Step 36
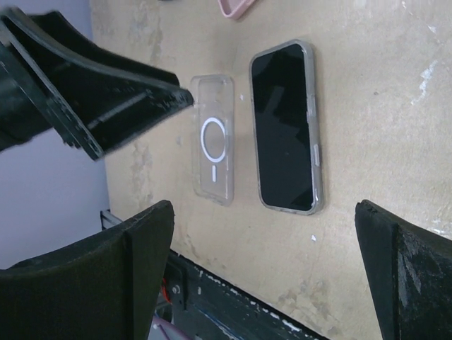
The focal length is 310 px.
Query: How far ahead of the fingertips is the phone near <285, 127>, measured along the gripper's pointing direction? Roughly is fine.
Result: 5in.
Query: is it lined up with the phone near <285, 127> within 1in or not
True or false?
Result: False.
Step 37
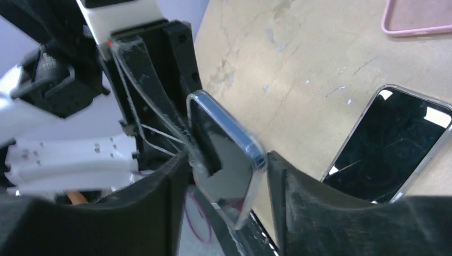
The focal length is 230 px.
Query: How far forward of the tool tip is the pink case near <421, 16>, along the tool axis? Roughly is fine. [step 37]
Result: 6in.
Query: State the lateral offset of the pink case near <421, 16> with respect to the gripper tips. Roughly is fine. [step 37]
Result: Right 8in.
